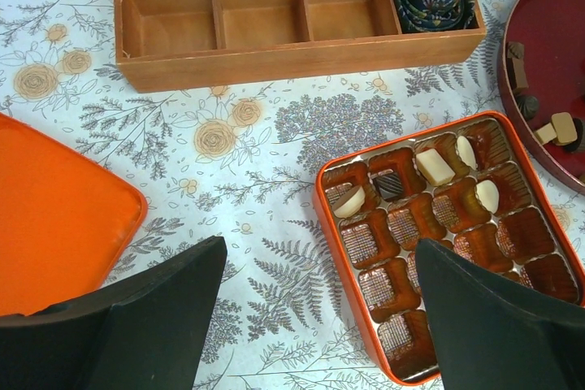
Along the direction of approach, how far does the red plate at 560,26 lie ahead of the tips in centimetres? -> Approximately 33.4 centimetres.
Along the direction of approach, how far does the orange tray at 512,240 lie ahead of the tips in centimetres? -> Approximately 10.3 centimetres.
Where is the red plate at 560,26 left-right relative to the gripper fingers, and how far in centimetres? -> Right by 27.7 centimetres.
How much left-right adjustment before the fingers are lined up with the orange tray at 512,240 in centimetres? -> Right by 18.1 centimetres.
